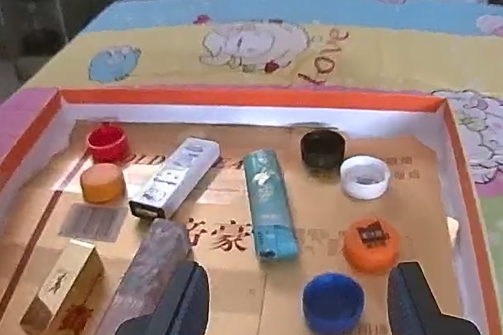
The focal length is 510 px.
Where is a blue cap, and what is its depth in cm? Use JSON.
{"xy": [332, 298], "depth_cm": 24.0}
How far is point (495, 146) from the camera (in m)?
0.35
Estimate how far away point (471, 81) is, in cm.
43.8
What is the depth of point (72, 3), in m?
1.90
